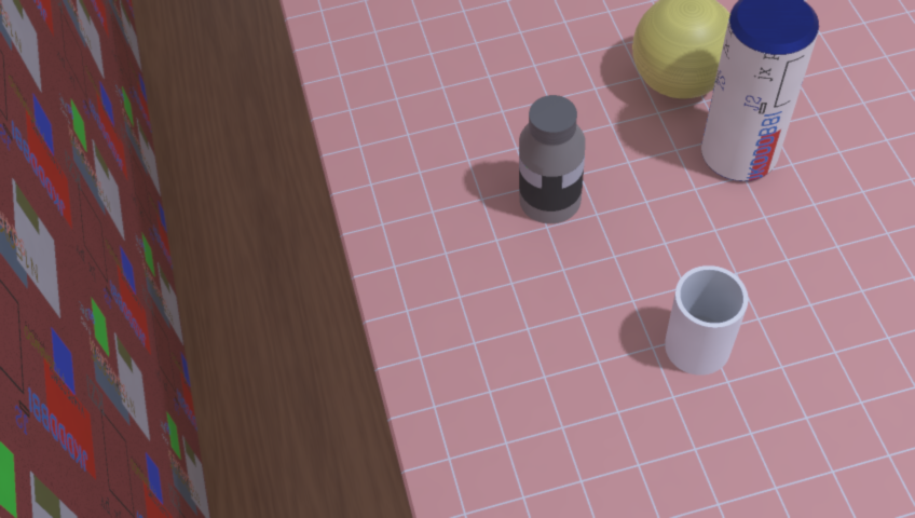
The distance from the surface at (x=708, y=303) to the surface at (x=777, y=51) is 15.8 cm.
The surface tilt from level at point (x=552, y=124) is 0°.
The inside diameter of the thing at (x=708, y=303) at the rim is 3.6 cm.
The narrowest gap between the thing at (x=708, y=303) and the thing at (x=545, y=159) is 10.4 cm.
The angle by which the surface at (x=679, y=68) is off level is 69°.
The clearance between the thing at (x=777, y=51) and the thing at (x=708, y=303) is 11.0 cm.
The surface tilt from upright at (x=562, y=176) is 0°.
